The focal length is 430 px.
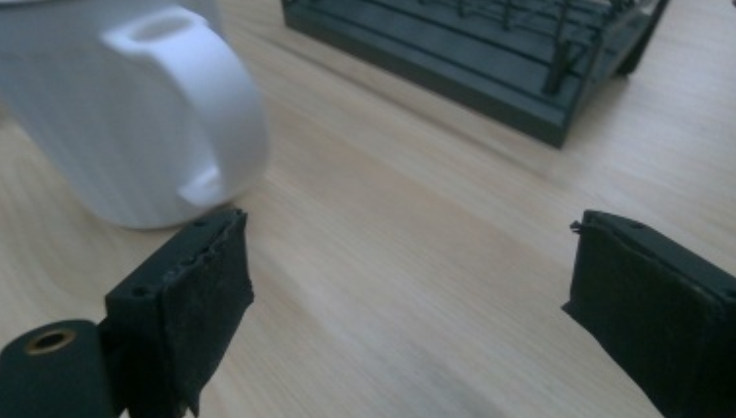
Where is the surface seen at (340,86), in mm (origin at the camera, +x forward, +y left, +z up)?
(263, 17, 76)

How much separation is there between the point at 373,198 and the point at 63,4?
0.131 m

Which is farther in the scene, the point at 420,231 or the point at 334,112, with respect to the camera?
the point at 334,112

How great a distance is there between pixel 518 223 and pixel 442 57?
4.64 inches

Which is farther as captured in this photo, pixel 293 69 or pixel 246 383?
pixel 293 69

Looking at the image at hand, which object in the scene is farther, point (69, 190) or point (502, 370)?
point (69, 190)

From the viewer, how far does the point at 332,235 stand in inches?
7.29

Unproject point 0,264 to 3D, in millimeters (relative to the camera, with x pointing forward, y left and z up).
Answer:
(181, 158, -24)

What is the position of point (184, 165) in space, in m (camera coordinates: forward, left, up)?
(0.165, 0.072, 0.017)

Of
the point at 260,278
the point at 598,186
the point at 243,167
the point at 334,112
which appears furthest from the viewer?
the point at 334,112

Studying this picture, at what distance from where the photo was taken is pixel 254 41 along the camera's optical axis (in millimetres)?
308

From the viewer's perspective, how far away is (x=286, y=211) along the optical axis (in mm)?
195

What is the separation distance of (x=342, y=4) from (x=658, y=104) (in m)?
0.214

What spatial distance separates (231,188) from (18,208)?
0.447 ft

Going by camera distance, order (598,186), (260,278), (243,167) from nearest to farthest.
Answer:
(243,167) → (260,278) → (598,186)

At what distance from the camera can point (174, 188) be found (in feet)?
0.562

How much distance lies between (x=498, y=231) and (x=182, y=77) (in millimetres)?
136

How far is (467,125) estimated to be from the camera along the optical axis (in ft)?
0.765

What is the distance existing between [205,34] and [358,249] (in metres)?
0.099

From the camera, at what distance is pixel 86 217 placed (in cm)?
19.8

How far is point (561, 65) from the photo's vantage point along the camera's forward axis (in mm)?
208

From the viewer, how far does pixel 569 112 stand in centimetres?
20.3

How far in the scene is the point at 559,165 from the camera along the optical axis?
211mm
